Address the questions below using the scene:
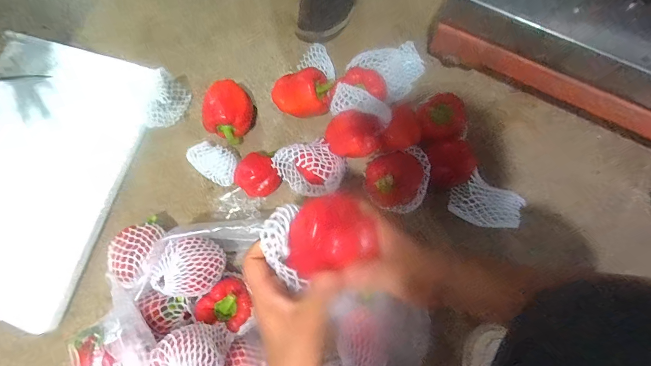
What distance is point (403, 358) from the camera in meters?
0.485

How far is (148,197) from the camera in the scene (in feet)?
2.135

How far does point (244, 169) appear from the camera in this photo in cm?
58.4

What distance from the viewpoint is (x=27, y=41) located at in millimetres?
702

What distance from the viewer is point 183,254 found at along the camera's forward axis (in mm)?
501

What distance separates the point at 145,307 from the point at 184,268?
3.85 inches

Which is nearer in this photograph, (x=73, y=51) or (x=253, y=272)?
(x=253, y=272)

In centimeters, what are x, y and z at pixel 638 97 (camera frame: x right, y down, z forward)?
(46.4, -12.7, 47.0)

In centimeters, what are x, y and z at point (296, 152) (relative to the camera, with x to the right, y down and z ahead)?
(-4.7, -4.9, 51.5)

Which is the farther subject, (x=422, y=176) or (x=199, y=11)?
(x=199, y=11)

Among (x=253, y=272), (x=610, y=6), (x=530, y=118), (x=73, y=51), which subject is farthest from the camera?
(x=73, y=51)

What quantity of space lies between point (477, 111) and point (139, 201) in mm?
708

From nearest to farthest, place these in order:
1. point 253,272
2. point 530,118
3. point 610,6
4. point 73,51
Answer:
point 253,272 < point 610,6 < point 530,118 < point 73,51

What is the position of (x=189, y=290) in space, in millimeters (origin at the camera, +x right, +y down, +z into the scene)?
(-214, 170, 500)

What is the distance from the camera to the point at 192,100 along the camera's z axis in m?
0.679

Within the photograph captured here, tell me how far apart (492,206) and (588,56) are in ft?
0.836

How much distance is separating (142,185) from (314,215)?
0.505 meters

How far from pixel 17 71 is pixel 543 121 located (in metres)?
1.094

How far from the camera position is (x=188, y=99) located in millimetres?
675

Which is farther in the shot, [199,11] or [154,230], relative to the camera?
[199,11]

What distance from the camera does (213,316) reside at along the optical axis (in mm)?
517

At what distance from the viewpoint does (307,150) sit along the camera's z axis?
1.705ft

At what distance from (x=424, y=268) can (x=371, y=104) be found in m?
0.288
